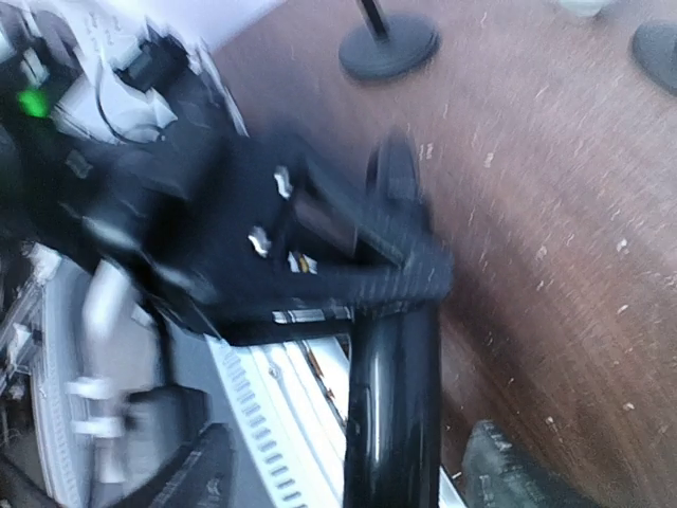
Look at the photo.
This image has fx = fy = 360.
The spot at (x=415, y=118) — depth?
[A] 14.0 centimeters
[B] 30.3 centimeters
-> [B] 30.3 centimeters
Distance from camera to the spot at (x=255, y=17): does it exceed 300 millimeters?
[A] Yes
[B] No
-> [A] Yes
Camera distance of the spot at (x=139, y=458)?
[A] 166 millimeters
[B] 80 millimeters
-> [B] 80 millimeters
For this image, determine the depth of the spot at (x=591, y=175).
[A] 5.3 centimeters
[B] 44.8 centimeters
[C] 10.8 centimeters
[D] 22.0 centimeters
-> [D] 22.0 centimeters
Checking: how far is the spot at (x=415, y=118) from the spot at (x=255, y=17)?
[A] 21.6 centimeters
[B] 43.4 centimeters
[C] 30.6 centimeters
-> [B] 43.4 centimeters
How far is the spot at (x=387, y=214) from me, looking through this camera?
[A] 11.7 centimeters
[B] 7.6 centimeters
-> [A] 11.7 centimeters
